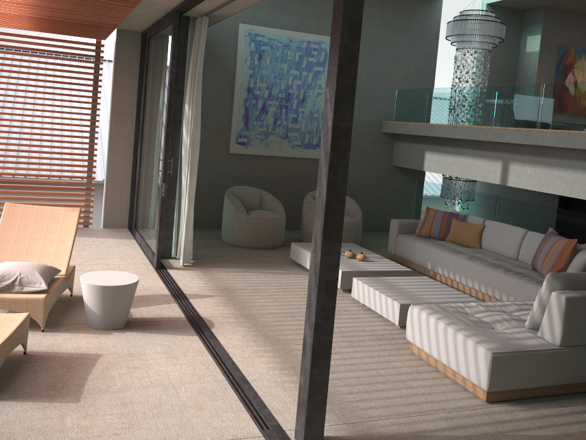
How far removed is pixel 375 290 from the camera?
596cm

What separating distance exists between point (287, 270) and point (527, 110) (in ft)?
12.0

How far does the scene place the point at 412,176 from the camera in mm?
10996

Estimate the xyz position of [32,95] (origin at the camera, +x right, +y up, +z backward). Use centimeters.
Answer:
(-614, 291, -1394)

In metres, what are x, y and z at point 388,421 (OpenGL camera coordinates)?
(0.59, -1.23, -3.88)

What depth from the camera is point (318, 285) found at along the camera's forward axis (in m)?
3.32

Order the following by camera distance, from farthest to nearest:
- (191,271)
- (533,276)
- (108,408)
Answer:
(191,271) > (533,276) > (108,408)

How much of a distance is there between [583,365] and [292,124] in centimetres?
635

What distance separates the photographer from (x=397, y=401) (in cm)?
417

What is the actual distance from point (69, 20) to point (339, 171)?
5019mm

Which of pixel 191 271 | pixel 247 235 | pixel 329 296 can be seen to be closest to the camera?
pixel 329 296

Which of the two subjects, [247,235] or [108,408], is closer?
[108,408]

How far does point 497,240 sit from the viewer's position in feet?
25.1

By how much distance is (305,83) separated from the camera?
986 centimetres

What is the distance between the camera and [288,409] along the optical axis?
3.91m

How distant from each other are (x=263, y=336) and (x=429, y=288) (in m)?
1.96

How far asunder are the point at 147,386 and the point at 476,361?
2.22 metres

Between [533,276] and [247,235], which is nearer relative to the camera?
[533,276]

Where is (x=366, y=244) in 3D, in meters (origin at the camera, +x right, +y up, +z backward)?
(1.15, -0.37, -9.65)

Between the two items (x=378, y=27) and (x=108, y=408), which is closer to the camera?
(x=108, y=408)

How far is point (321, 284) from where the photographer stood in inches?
131

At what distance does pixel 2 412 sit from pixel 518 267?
5.38m

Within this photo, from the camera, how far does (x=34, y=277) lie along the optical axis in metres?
4.84
